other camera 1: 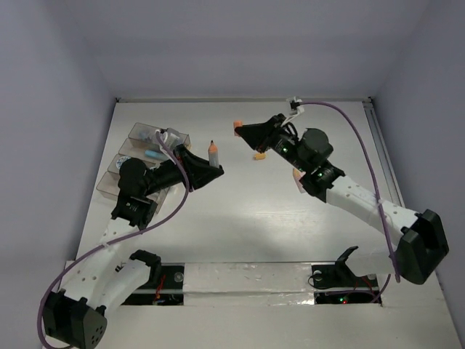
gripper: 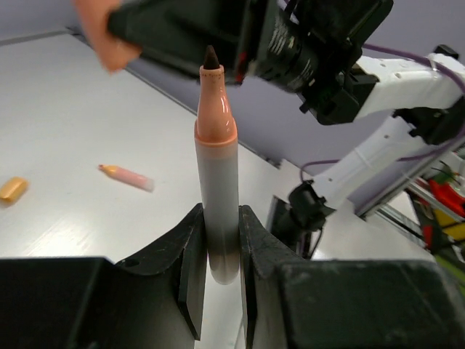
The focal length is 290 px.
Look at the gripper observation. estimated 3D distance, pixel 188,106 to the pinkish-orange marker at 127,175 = 37.2 centimetres
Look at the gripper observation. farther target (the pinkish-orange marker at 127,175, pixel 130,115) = pixel 130,115
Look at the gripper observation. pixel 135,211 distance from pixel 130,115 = 27.9 centimetres
